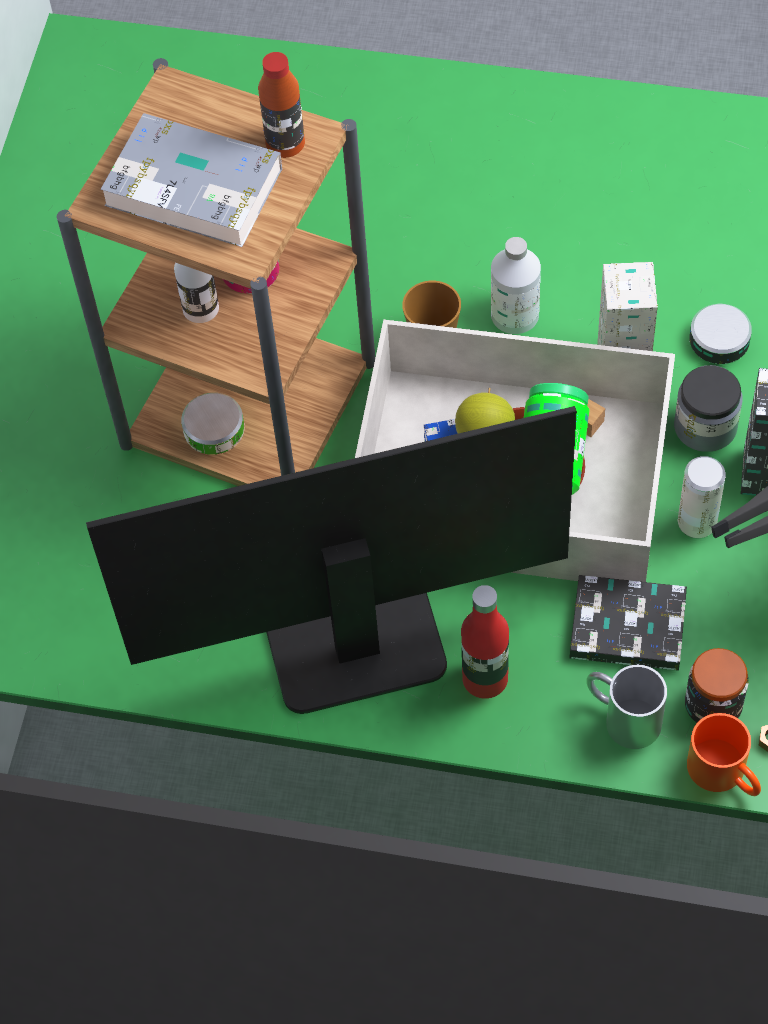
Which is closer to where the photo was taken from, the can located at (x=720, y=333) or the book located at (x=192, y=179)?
The book.
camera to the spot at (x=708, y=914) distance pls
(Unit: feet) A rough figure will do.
Roughly 8 ft.
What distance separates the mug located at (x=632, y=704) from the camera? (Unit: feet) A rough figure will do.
Roughly 10 ft.
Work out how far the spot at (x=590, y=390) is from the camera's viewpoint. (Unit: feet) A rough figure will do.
Roughly 10 ft.
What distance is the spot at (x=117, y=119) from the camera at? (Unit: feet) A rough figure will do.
Roughly 11 ft.
